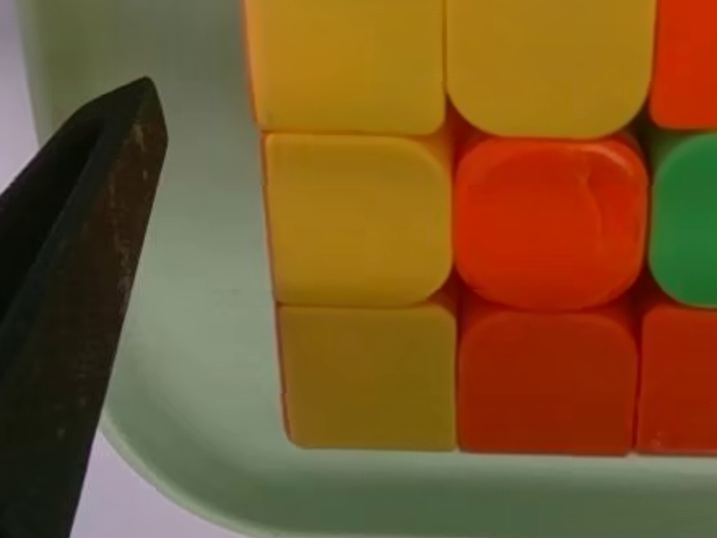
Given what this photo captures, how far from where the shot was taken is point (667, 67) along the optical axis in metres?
0.091

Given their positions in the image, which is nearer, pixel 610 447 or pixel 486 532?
pixel 610 447

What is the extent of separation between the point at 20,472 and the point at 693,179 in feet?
0.207

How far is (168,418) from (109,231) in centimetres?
8.4

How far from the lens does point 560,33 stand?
0.091 metres

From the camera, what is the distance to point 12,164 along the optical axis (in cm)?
17.1

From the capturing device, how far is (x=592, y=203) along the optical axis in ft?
0.323

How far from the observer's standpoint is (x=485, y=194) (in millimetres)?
99

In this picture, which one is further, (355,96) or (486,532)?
(486,532)

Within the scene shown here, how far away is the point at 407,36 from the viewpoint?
93 mm

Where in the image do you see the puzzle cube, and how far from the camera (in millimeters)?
(548,212), 99 millimeters

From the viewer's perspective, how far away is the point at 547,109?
3.72 inches

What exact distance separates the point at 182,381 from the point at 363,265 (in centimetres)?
8.6

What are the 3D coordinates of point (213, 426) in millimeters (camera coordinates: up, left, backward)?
(-26, 24, -187)

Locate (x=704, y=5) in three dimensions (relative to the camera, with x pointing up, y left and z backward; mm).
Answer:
(23, -31, -88)

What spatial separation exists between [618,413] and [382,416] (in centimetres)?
2.5

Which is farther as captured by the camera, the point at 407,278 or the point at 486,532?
the point at 486,532

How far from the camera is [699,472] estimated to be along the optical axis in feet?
0.587
